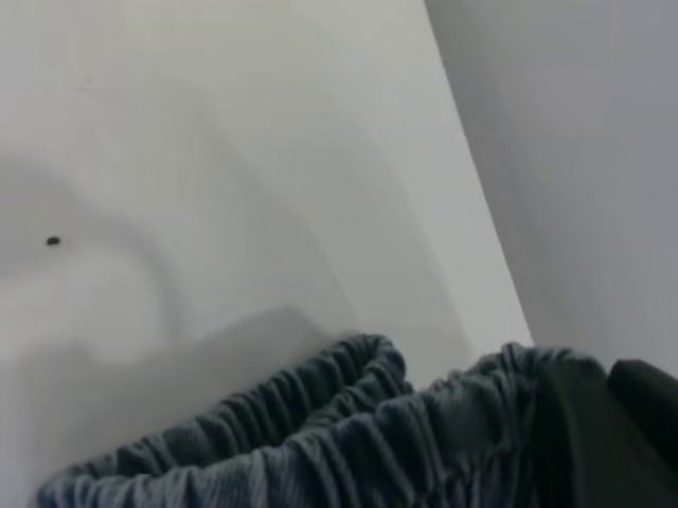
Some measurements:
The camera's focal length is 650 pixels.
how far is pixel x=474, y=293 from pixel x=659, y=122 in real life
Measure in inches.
The 3D distance between pixel x=659, y=122 and pixel x=474, y=293 comes to 4.4 inches.
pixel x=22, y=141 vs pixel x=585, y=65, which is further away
Comparing how far pixel x=22, y=141 and pixel x=585, y=65 are from the camera, the farther is pixel x=585, y=65.
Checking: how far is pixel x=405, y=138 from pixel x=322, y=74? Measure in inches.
Measured in 3D, the distance from pixel x=405, y=138 to pixel x=322, y=74 is 1.8 inches.
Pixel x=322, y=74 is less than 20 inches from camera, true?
Yes.
